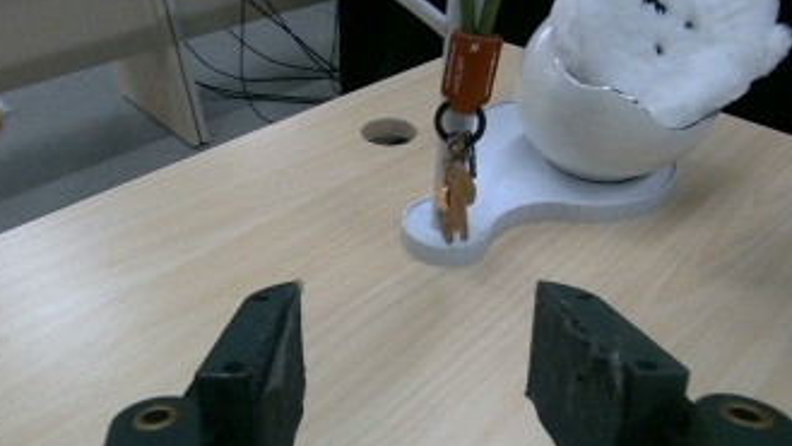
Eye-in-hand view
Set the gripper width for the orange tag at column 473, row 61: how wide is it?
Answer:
2.2 centimeters
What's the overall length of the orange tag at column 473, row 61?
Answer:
3.5 centimeters
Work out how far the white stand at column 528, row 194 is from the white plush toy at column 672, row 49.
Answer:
12.4 centimeters
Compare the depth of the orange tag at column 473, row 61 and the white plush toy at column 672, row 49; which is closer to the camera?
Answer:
the orange tag
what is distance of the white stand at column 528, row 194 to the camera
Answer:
36.4 centimeters
